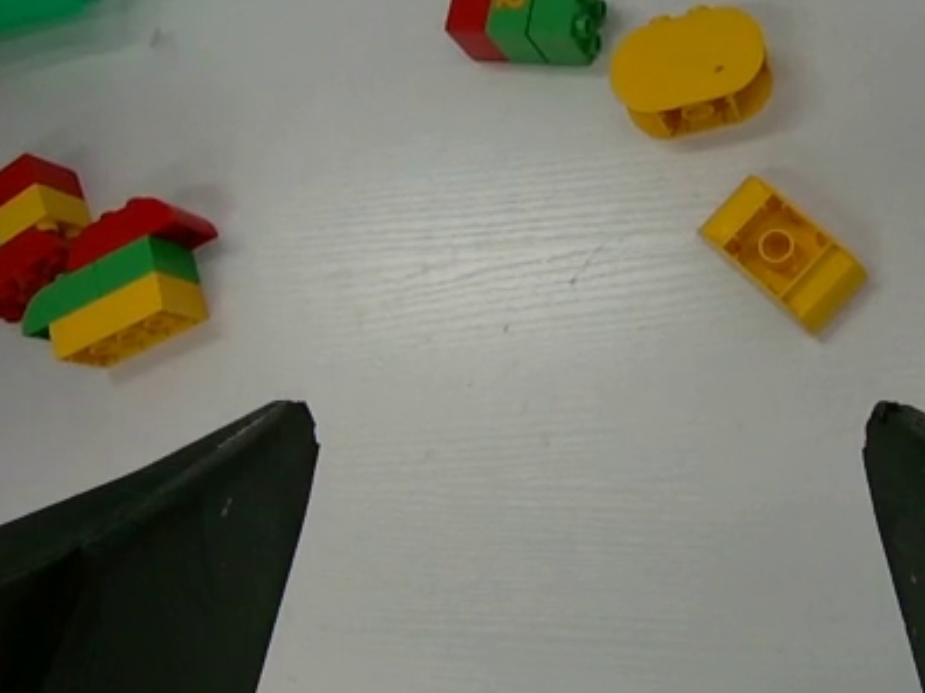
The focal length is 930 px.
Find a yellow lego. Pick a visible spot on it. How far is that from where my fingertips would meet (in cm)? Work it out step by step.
Where the fingertips would meet: at (584, 423), depth ≈ 14.9 cm
Yellow lego: at (788, 256), depth ≈ 34.8 cm
Ahead = object depth - fingertip depth = 34.8 - 14.9 = 19.9 cm
Right of the fingertips ≈ 7.7 cm
Down from the fingertips ≈ -3.5 cm
Total distance = sqrt(ahead^2 + right^2 + down^2) = sqrt(19.9^2 + 7.7^2 + (-3.5)^2) = 21.6 cm
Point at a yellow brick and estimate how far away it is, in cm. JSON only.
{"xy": [48, 209], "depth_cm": 45.1}
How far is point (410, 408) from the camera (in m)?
0.404
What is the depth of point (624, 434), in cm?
37.4
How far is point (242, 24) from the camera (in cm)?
47.2
